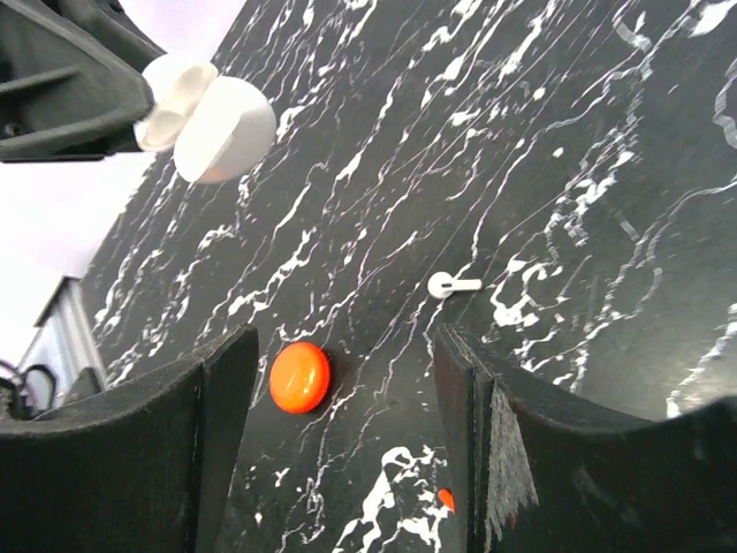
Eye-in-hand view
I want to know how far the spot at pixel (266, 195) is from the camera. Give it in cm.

44.1 cm.

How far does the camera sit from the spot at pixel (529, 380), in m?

The camera is 0.094 m from the spot at pixel (529, 380).

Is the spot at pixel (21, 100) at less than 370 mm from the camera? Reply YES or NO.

YES

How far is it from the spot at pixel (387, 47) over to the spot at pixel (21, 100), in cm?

Estimated: 29.8 cm.

